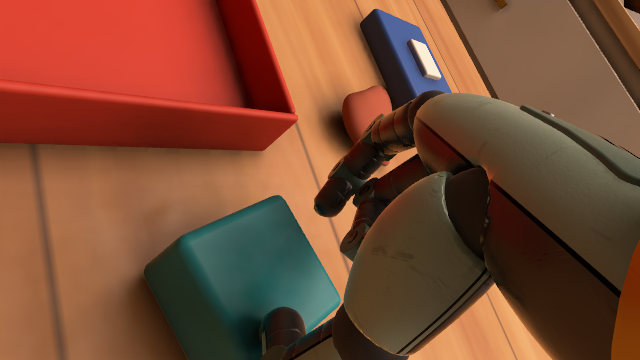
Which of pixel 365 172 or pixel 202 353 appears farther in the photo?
pixel 365 172

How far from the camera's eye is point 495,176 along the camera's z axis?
0.239ft

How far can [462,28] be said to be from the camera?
4.006ft

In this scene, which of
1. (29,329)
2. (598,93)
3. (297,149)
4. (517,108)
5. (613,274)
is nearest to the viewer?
(613,274)

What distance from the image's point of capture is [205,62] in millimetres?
211

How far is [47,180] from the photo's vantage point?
143 millimetres

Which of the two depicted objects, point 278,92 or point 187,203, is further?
point 278,92

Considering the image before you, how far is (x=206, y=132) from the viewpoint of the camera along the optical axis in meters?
0.177

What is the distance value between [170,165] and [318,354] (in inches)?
4.42

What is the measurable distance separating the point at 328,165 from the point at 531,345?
207mm

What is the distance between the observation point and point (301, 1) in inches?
12.31

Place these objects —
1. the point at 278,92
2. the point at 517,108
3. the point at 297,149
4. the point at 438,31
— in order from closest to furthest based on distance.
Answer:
the point at 517,108 < the point at 278,92 < the point at 297,149 < the point at 438,31

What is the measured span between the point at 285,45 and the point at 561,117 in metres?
0.997

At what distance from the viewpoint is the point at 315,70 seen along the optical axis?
0.927 feet

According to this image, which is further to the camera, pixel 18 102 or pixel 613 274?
pixel 18 102

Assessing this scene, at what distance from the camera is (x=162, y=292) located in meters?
0.141

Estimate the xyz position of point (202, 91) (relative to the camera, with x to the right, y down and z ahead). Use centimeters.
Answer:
(-5.7, -4.3, 20.1)

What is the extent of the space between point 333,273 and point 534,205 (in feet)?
0.508

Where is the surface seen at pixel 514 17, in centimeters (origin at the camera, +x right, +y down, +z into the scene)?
(52.3, -43.7, 111.7)

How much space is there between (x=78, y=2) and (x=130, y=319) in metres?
0.134

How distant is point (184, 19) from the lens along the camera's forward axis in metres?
0.215

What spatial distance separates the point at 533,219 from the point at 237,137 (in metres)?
0.148

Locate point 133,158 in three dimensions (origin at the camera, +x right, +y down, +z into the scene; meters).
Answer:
(-0.075, -0.009, 0.167)
